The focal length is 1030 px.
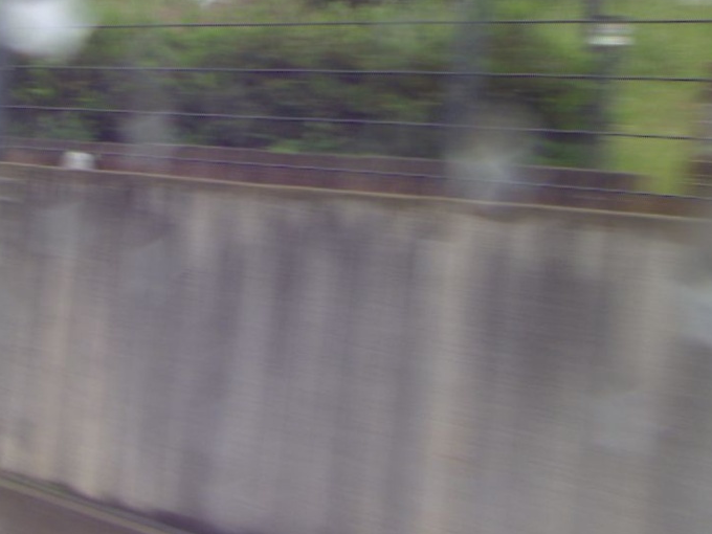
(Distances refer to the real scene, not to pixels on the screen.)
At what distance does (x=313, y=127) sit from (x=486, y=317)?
2.25m

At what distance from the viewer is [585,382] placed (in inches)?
154

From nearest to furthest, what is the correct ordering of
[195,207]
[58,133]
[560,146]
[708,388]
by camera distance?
[708,388], [195,207], [560,146], [58,133]

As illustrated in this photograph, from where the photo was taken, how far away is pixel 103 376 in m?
4.77

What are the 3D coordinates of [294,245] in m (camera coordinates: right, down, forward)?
(-0.27, -0.09, 4.43)

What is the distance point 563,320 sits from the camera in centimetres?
399

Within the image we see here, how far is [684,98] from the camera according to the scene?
7.62 m

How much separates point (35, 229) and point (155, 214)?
2.33 feet

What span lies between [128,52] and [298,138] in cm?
152

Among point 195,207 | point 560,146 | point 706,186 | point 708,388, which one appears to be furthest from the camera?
point 706,186

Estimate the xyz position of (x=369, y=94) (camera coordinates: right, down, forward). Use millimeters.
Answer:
(59, -924, 5793)

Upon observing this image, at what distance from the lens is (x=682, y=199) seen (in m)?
4.95

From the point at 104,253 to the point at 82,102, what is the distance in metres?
2.36

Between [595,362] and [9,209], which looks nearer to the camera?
[595,362]

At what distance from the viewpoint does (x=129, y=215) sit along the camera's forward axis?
15.6 feet

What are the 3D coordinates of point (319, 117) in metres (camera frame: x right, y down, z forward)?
(-0.22, -0.83, 5.99)

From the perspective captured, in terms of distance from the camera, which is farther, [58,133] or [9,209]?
[58,133]

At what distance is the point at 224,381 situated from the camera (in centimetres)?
452

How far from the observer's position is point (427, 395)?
418 cm

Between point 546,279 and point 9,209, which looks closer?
point 546,279

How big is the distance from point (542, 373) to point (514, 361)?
4.3 inches

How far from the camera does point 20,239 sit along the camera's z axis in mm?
5031

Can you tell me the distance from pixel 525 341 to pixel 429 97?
7.06 ft
